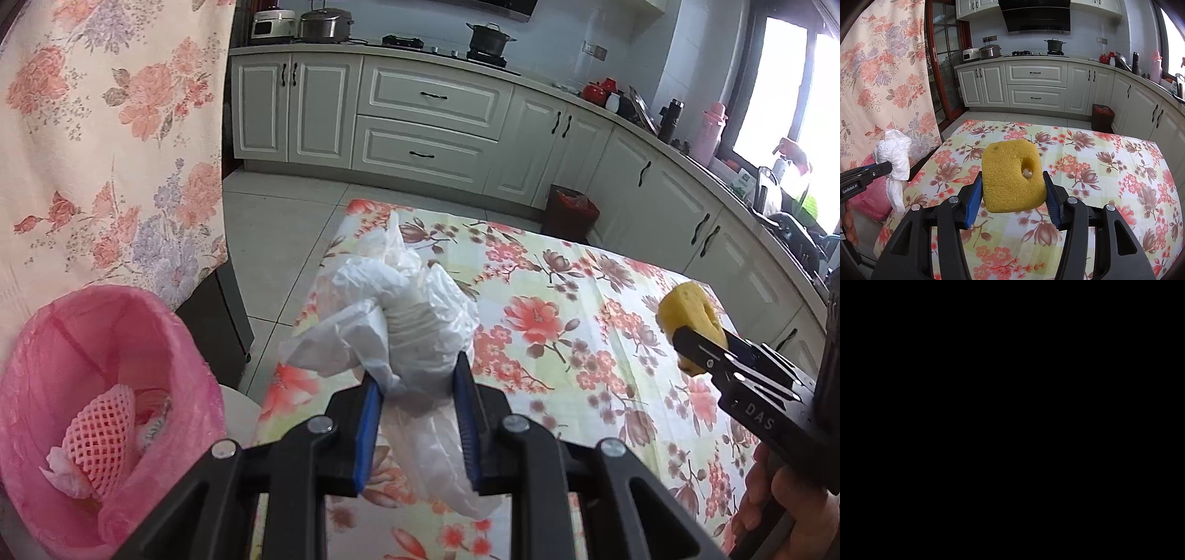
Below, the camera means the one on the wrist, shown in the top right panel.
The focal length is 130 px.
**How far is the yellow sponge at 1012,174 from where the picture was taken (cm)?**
I'd estimate 11 cm.

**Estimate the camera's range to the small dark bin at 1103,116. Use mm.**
Roughly 1187 mm.

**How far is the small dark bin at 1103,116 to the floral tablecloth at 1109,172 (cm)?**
124 cm or so.

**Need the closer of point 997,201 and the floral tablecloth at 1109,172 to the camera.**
Point 997,201.

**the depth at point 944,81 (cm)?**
Around 175 cm.

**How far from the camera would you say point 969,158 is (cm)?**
Maybe 35 cm.

